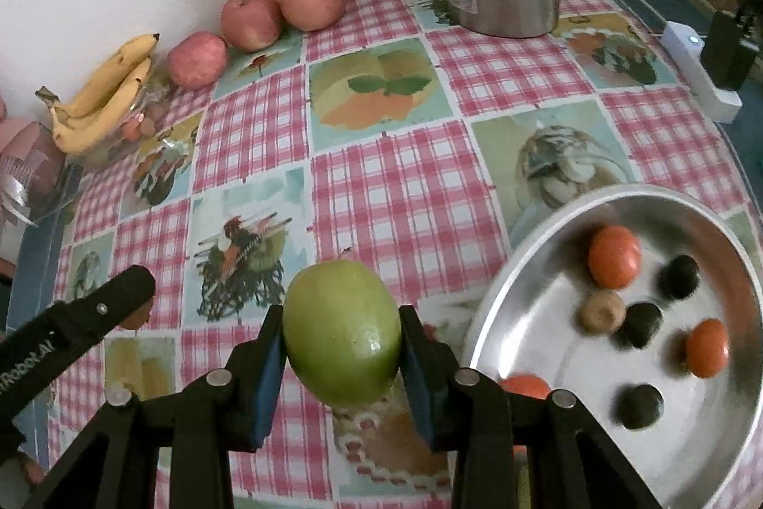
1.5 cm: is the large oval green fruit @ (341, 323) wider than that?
yep
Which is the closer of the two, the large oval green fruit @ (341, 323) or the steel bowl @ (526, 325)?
the large oval green fruit
